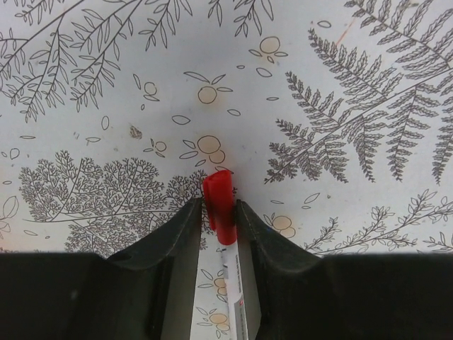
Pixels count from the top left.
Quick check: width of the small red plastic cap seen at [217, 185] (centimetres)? 1.4 centimetres
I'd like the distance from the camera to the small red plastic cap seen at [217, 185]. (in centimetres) 13.7 centimetres
